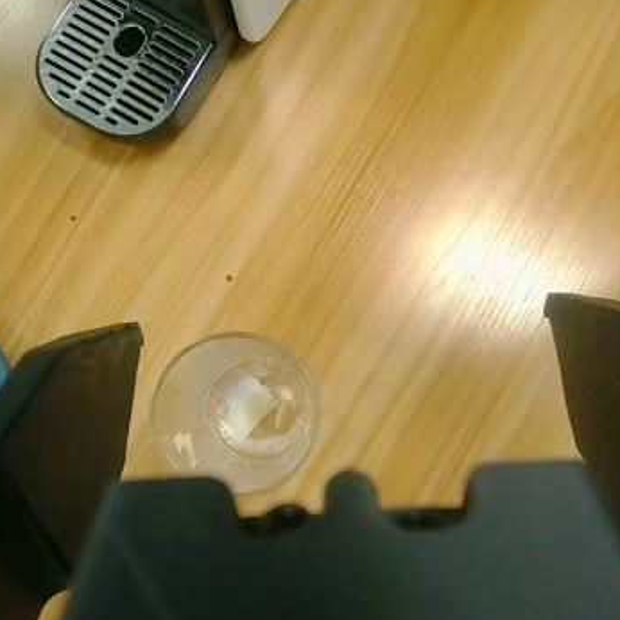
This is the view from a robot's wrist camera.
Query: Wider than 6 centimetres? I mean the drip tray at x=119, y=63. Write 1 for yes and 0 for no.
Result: 1
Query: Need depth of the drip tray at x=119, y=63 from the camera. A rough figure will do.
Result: 30 centimetres
